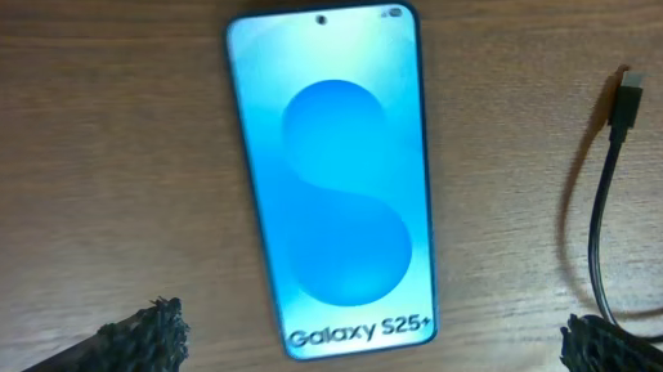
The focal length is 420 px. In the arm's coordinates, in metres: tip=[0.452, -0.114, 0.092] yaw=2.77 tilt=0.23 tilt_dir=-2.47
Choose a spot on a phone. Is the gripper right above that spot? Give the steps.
Phone: pixel (348, 186)
Going straight down, the gripper lands at: (354, 210)
Offset right in the image ≈ -0.003 m
Offset up in the image ≈ 0.011 m
Image right, in the arm's axes = (cos(yaw), sin(yaw)) = (cos(2.77), sin(2.77)) = (-0.932, 0.363)
Image up, in the arm's axes = (-sin(yaw), cos(yaw)) = (-0.363, -0.932)
Move = offset right × image right + offset up × image up = -0.003 × (-0.932, 0.363) + 0.011 × (-0.363, -0.932) = (-0.001, -0.011) m
Goal = tip + move = (0.452, -0.114) + (-0.001, -0.011) = (0.451, -0.125) m
Distance to move = √((-0.001)² + (-0.011)²) = 0.011 m
Lined up (within 0.02 m)? 0.011 < 0.02, so yes
